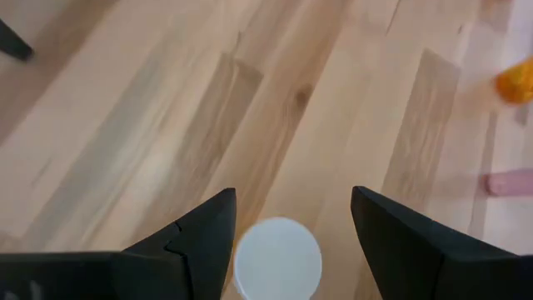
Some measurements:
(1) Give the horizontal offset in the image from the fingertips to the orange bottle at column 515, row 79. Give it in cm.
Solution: Approximately 24 centimetres to the right.
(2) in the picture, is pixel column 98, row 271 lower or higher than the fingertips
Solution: Pixel column 98, row 271 is lower in the picture.
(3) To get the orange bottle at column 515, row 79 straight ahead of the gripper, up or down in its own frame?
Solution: It's up.
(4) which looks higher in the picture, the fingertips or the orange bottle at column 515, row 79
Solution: In the picture, the orange bottle at column 515, row 79 appears higher than the fingertips.
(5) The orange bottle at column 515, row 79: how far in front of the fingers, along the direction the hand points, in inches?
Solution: About 7 inches.
